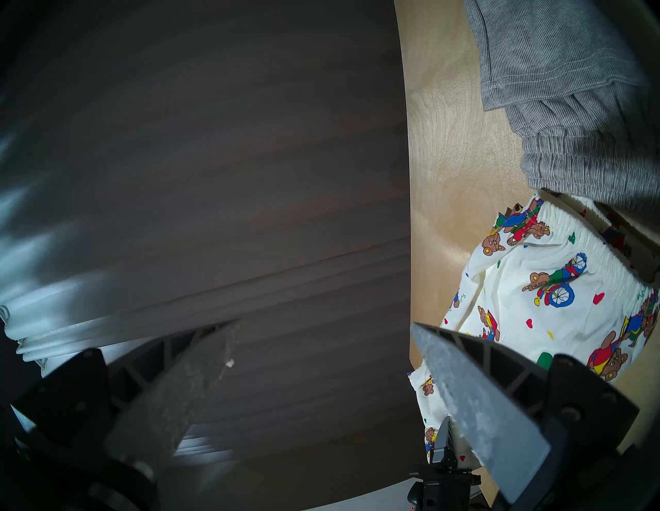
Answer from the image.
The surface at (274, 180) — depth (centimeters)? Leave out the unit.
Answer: 85.1
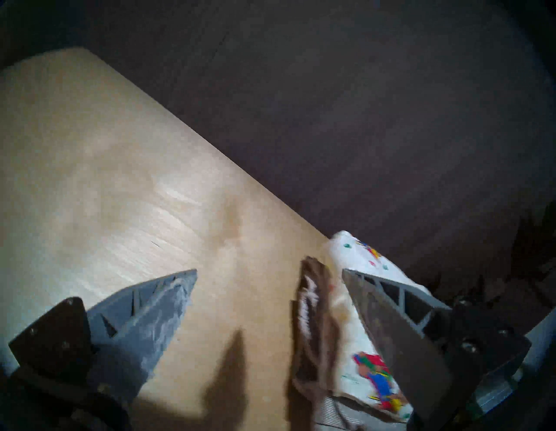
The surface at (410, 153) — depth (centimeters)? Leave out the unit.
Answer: 78.2
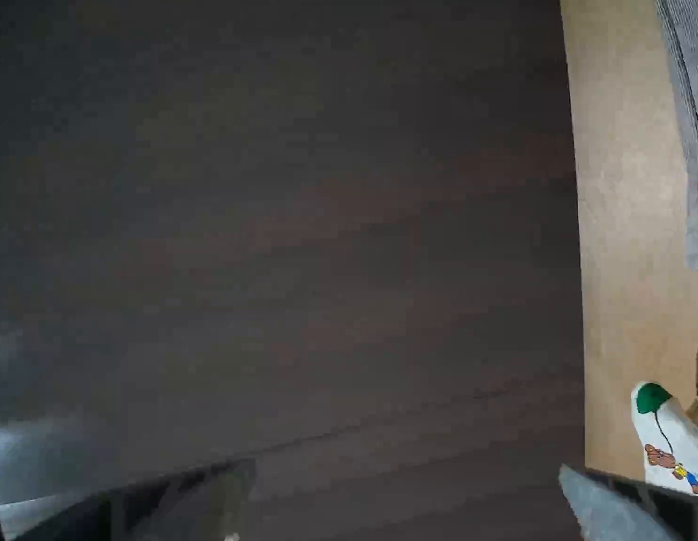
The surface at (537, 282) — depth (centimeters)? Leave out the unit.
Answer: 97.2
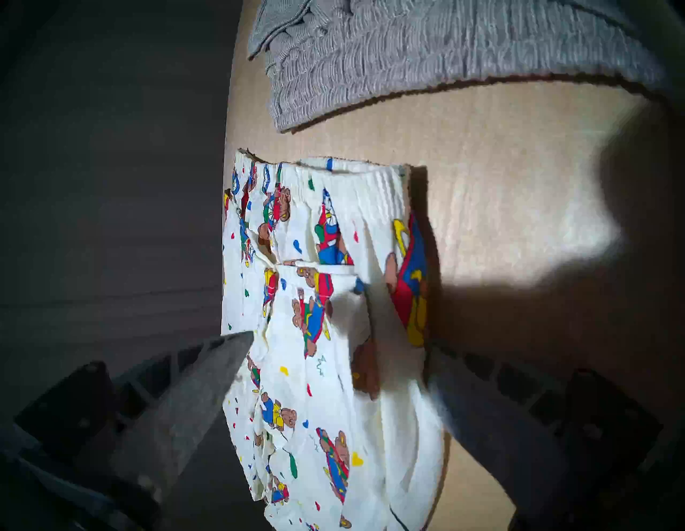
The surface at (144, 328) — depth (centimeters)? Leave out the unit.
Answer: 83.9
